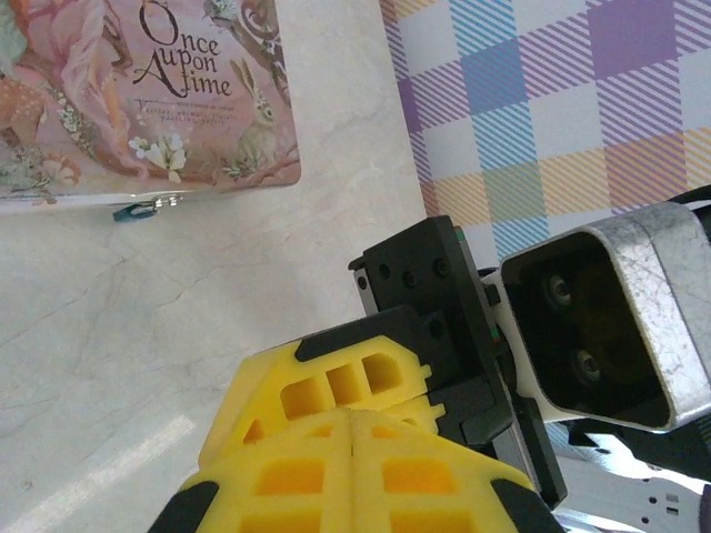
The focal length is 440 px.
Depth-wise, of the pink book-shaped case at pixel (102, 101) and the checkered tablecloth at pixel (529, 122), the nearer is the pink book-shaped case.
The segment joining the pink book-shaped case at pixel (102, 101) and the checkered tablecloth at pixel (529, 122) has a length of 579 millimetres.
